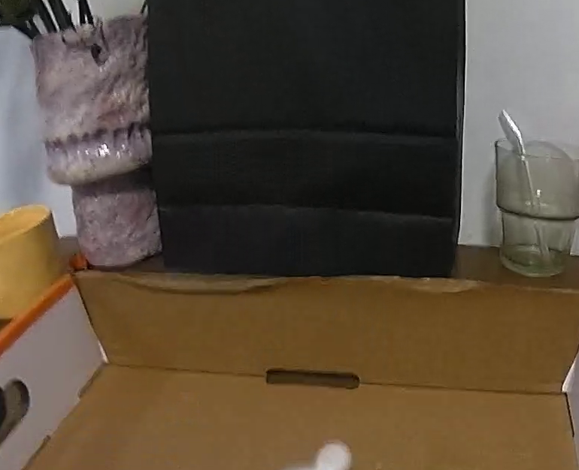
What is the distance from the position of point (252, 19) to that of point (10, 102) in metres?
0.422

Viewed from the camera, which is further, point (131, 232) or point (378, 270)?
point (131, 232)

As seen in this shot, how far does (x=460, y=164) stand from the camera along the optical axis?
15.81 inches

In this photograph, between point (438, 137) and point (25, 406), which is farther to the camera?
point (438, 137)

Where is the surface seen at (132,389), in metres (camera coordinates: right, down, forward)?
(-0.105, 0.095, 0.348)

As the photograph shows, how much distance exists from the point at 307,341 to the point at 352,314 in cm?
3.4

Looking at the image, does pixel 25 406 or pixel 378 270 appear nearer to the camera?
pixel 25 406

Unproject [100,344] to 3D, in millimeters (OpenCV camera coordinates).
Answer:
(-135, 70, 373)

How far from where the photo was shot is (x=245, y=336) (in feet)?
1.106

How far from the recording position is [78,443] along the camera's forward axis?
304mm

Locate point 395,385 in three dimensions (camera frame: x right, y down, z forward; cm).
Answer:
(6.3, 8.9, 32.0)

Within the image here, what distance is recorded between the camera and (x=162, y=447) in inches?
11.61

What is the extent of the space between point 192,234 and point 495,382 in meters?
0.289

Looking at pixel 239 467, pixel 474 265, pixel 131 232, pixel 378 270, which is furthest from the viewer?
pixel 131 232

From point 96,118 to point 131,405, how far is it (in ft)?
0.878

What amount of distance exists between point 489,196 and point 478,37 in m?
0.151

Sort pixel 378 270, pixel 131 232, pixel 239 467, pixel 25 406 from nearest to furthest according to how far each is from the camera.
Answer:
pixel 239 467
pixel 25 406
pixel 378 270
pixel 131 232

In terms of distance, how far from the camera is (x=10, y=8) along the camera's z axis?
455 millimetres

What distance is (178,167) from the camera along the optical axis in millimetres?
471

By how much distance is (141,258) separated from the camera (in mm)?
552

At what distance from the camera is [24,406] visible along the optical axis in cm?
29.6

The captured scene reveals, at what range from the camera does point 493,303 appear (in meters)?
0.283

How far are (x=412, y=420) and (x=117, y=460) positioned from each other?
169 millimetres
